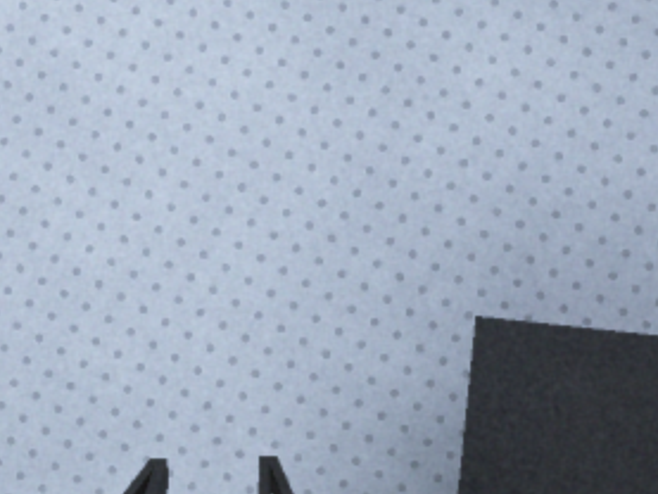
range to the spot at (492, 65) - 9.2 in
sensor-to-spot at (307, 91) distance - 9.0 in
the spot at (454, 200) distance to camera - 9.3 in
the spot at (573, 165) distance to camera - 9.4 in
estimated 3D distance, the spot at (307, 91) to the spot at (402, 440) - 5.0 in
